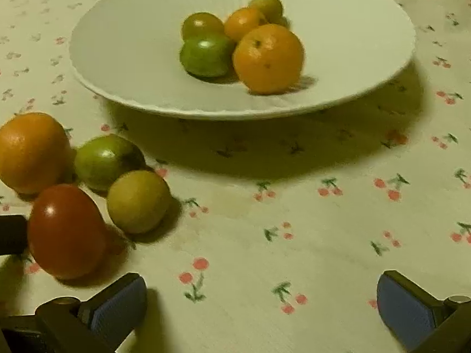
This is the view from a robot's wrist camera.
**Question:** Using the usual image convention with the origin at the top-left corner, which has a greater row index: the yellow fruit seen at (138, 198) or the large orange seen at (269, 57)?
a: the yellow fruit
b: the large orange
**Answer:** a: the yellow fruit

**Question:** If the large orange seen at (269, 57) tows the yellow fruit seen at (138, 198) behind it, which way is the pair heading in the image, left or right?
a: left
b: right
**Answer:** b: right

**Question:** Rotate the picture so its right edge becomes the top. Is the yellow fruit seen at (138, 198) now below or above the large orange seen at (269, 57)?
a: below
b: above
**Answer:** a: below

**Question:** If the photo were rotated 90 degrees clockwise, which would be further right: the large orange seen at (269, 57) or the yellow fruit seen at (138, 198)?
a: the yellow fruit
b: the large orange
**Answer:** b: the large orange

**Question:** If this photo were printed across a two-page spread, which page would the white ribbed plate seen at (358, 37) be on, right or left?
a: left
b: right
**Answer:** b: right

